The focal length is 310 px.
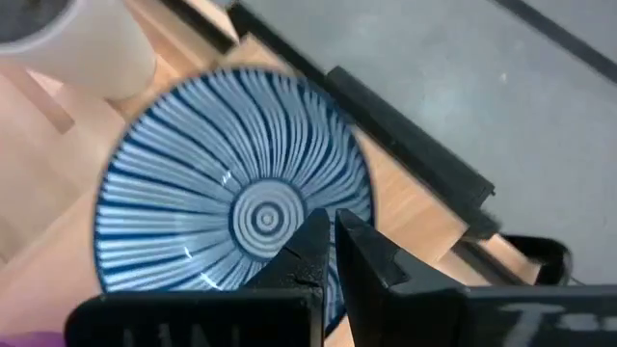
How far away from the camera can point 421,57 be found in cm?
117.5

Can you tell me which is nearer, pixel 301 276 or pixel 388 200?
pixel 301 276

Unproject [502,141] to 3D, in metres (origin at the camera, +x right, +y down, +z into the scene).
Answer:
(0.685, -0.114, 1.099)

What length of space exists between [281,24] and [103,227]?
1256 millimetres

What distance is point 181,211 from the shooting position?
15.9cm

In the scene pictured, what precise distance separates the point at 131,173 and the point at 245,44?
0.11m

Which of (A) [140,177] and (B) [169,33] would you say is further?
(B) [169,33]

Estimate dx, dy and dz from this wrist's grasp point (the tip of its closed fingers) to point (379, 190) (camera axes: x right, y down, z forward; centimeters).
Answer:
(3.4, -0.8, 8.6)

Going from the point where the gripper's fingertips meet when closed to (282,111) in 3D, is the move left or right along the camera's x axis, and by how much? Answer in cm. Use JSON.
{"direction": "left", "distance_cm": 2.3}

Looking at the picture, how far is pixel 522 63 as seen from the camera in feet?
3.76

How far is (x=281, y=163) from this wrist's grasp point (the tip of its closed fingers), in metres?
0.06

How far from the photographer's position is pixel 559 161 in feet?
3.52

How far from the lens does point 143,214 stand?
0.15 meters

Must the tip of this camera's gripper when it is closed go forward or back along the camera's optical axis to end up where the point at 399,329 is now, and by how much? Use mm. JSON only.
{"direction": "back", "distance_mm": 53}

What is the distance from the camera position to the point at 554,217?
104.1cm

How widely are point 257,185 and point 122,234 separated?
0.07 meters

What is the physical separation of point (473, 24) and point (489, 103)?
322 millimetres

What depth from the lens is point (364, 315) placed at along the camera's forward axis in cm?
7.4

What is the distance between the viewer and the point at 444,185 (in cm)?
16.7

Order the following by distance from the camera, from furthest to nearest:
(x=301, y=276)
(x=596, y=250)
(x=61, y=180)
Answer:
(x=596, y=250), (x=61, y=180), (x=301, y=276)

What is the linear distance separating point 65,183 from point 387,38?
3.756ft

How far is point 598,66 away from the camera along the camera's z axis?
44.36 inches

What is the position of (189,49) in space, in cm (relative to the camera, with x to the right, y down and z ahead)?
(-15.1, -15.8, 40.1)

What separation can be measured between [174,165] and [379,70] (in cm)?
113.7

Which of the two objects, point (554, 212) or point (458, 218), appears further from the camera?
point (554, 212)

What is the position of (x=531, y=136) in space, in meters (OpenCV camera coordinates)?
(0.786, -0.130, 1.095)

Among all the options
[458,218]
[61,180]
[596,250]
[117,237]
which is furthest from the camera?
[596,250]
